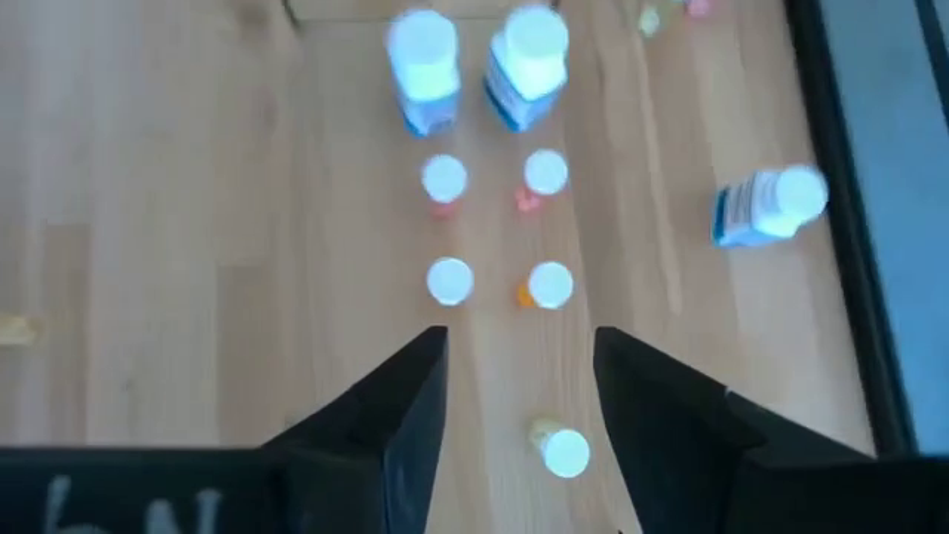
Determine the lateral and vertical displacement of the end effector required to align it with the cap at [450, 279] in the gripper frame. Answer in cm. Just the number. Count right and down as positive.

(-3, 5)

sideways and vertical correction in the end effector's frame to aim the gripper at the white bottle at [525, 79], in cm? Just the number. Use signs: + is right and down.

(2, -6)

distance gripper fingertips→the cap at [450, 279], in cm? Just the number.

18

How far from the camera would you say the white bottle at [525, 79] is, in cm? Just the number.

30

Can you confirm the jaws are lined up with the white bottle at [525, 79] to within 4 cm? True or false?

False

